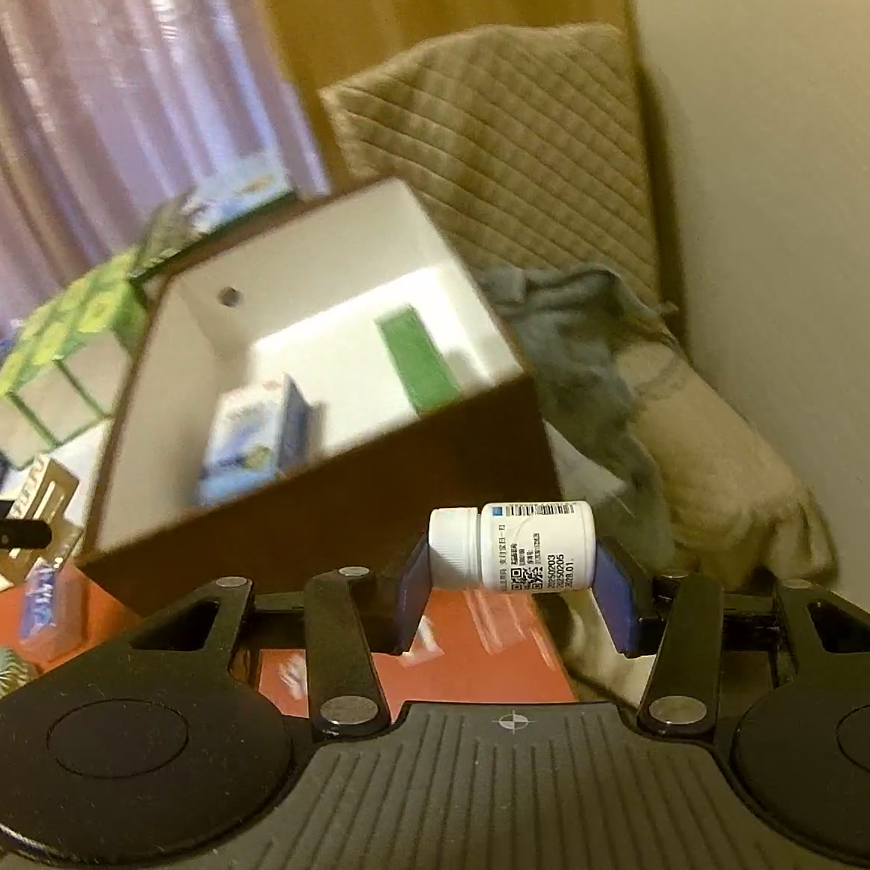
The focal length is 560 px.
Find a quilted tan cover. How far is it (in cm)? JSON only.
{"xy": [512, 130], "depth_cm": 68.9}
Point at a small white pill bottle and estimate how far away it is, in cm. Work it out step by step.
Pixel: (520, 546)
Opposite edges: (429, 549), (595, 546)
Size in the image = √((595 − 429)² + (549 − 546)²) = 166 px
Real size ≈ 3.8 cm
Distance from the camera = focal length × real size ÷ size in the image = 560 × 3.8 ÷ 166 = 12.8 cm
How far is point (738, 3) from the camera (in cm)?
49.3
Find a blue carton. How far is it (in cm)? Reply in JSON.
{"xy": [258, 435], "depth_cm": 36.8}
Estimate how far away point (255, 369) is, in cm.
50.0
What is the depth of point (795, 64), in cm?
47.7
